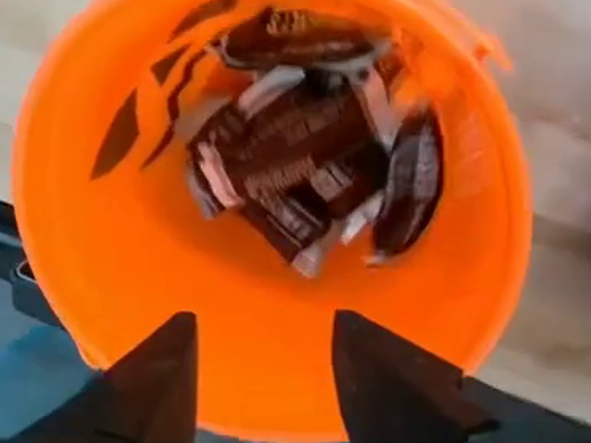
how far is the hand from the orange basket at <271, 211> at the finger tips
(Unit: inches) Roughly is fine.
=> 5in
